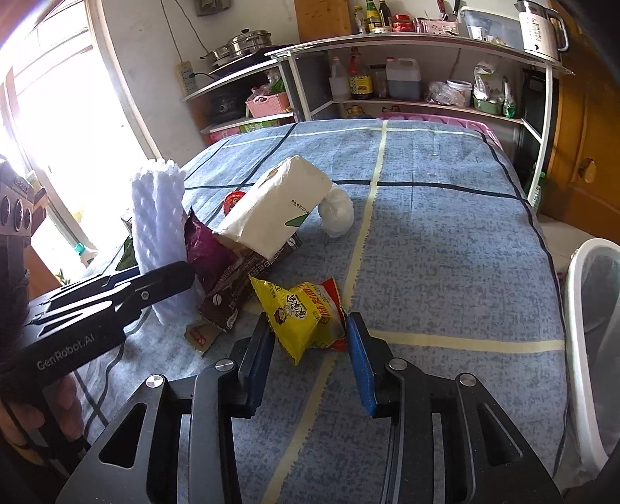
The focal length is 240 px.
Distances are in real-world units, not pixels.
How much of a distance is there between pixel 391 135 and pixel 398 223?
0.20 m

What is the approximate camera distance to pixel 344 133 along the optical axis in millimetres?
324

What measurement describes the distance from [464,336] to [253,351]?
4.37 inches

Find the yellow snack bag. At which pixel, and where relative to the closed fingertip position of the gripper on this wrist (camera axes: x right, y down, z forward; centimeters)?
(300, 314), offset (-0.5, -1.1, -1.6)

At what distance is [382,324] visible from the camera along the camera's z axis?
12.9 centimetres

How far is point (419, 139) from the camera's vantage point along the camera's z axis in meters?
0.27

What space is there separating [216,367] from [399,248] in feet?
0.45

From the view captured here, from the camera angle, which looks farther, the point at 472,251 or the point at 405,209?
the point at 405,209

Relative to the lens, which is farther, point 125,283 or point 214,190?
point 214,190

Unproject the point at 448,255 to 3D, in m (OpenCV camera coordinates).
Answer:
(0.097, -0.004, 0.145)

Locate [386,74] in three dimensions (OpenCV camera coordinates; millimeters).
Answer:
(365, -871, 818)

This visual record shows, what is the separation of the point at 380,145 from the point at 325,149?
0.08 m

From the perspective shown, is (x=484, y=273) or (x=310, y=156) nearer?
(x=484, y=273)

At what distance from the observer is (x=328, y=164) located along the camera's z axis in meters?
0.27

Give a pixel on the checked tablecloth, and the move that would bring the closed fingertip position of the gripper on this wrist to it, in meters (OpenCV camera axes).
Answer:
[446,240], offset (0.099, -0.051, 0.024)

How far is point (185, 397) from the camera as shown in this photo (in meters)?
0.06

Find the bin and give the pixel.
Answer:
(593, 310)

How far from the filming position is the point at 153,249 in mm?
119

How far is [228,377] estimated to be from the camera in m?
0.07

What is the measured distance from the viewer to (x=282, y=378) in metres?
0.12
